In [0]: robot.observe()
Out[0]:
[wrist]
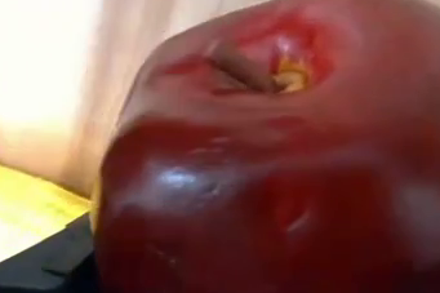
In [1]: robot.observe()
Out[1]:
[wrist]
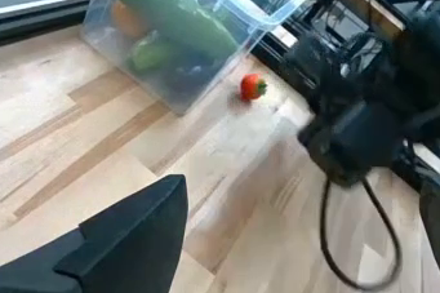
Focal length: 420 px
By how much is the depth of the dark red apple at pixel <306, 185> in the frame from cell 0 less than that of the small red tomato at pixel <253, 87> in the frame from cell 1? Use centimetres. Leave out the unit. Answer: 49.8
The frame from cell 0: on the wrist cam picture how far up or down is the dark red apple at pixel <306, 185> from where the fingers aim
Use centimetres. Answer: up: 2.9
